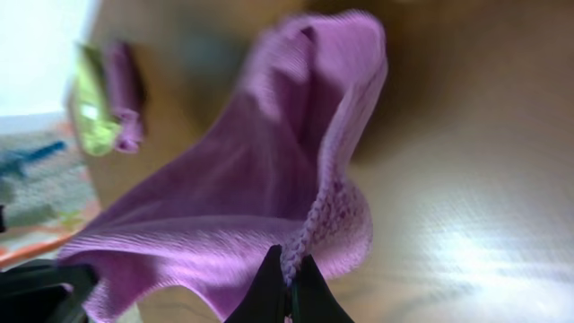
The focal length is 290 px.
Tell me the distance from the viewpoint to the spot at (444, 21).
In this image, the depth of the spot at (444, 21) is roughly 17.9 centimeters.
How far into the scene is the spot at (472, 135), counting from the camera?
As far as I can tell, the spot at (472, 135) is 18.4 centimeters from the camera.
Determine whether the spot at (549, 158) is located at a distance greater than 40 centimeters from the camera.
Nope
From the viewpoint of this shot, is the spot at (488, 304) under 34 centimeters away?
Yep
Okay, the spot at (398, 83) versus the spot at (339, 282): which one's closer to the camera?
Measured from the camera, the closer of the spot at (398, 83) and the spot at (339, 282) is the spot at (398, 83).
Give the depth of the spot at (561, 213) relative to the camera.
The spot at (561, 213) has a depth from the camera of 16.4 centimeters.
